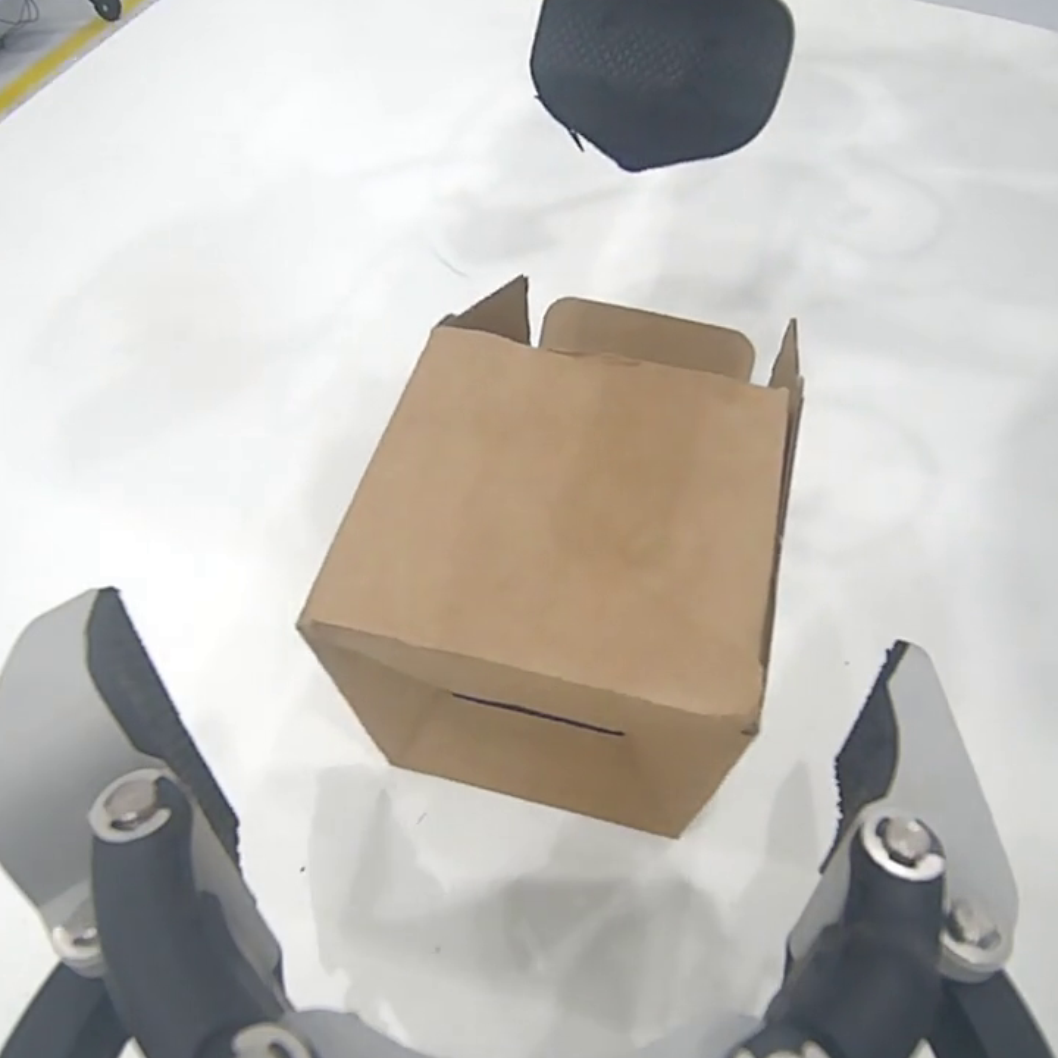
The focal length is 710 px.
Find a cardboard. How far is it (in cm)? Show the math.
Position in the image: (541, 603)
Edge pixels: (348, 512), (774, 588)
Span in pixels = sqrt((774 - 348)^2 + (588 - 512)^2) = 433 px
Actual span: about 8.1 cm
Depth = focal length * actual span / span in pixels = 710 * 8.1 / 433 = 13.3 cm
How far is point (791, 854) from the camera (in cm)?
18.0
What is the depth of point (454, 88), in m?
0.366
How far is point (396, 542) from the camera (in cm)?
13.3
